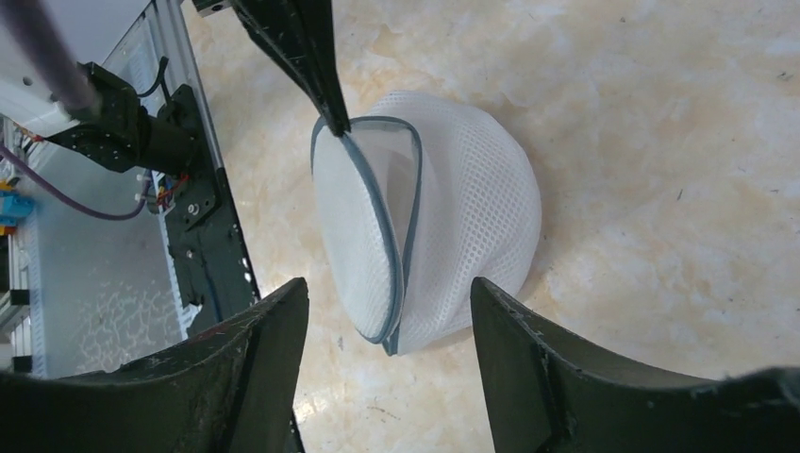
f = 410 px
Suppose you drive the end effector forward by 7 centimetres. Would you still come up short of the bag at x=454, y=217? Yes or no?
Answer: yes
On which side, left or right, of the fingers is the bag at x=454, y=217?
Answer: right
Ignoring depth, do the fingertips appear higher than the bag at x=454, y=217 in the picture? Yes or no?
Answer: no
